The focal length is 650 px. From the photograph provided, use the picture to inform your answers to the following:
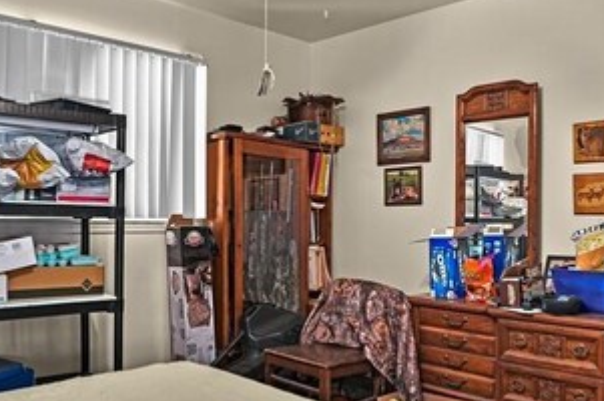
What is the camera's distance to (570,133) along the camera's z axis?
3.33 m

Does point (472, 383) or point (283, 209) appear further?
point (283, 209)

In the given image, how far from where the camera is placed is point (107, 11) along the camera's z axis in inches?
146

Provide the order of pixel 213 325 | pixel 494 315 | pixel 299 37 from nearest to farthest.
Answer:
pixel 494 315, pixel 213 325, pixel 299 37

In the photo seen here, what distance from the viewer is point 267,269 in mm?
4059

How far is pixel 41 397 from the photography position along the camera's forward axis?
6.01 feet

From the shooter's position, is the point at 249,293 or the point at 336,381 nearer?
the point at 336,381

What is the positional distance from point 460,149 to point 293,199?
1.13 metres

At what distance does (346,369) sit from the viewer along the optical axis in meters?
3.33

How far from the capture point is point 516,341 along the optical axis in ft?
9.89

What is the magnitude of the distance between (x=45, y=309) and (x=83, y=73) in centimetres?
134

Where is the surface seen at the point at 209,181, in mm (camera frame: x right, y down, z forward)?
(-564, -114, 4053)

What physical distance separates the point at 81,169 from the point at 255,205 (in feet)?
4.05

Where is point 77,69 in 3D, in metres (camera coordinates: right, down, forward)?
(-1.19, -0.70, 3.56)

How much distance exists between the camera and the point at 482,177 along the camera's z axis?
3668mm

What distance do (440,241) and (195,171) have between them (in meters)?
1.56

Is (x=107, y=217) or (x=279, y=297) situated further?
(x=279, y=297)

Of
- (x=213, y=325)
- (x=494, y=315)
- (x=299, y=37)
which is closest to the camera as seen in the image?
(x=494, y=315)

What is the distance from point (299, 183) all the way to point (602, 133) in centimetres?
187

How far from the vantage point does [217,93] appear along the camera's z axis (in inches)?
164

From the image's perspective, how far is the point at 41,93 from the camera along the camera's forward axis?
344cm

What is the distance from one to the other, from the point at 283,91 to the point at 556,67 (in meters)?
1.91

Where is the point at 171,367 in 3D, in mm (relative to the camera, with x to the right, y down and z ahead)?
(-433, 564, 2177)
